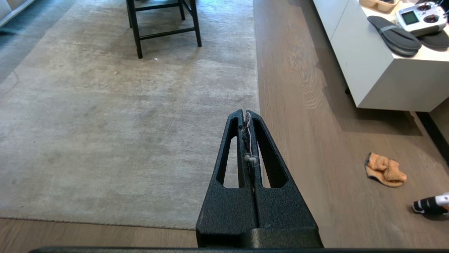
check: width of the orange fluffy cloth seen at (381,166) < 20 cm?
Yep.
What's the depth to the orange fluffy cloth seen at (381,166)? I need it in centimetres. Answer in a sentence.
From where the picture was taken, the orange fluffy cloth seen at (381,166) is about 102.1 cm away.
